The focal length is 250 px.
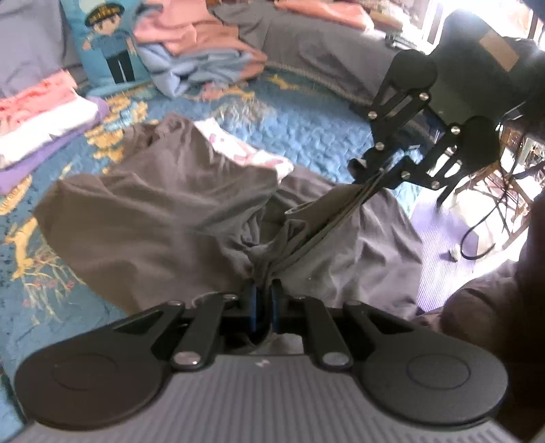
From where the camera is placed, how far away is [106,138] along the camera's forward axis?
347 millimetres

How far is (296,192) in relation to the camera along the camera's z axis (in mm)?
262

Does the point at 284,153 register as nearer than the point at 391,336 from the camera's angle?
No

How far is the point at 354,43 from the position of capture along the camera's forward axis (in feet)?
1.471

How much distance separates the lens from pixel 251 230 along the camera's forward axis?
0.793ft

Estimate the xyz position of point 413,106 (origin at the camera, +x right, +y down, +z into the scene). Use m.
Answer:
(0.126, -0.096, 0.166)

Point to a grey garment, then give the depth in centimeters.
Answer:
(153,218), 22.4 centimeters

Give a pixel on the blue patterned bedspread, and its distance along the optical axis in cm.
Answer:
[307, 111], 43.7 cm

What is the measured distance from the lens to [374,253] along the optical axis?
241mm

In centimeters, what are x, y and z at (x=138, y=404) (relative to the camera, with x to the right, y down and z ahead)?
(-2.6, 3.9, 3.9)

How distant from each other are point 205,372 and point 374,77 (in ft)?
2.008

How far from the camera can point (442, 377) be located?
0.137 feet

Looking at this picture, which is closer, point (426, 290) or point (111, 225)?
point (111, 225)

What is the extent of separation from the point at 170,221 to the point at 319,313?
179 millimetres

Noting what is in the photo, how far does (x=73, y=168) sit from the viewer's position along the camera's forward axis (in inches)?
11.97

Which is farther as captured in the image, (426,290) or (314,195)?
(426,290)

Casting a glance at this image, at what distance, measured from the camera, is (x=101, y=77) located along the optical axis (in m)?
0.435

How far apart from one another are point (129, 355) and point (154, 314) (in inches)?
1.11

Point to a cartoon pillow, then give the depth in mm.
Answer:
(109, 47), 405 mm

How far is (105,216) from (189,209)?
0.088m
